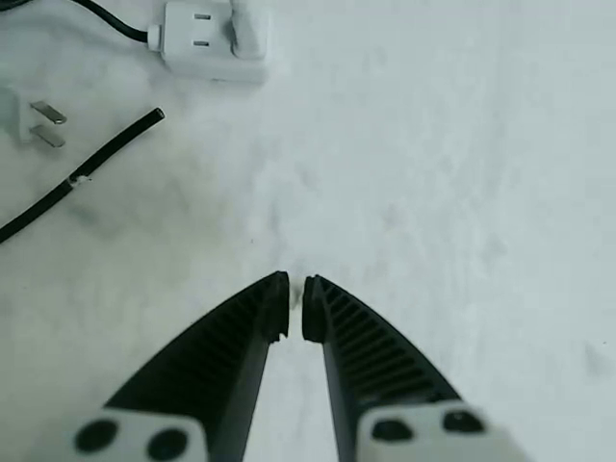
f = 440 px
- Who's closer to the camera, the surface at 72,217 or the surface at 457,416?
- the surface at 457,416
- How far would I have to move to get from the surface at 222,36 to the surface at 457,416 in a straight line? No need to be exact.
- 17 cm
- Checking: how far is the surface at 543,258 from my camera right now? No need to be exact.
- 21 cm
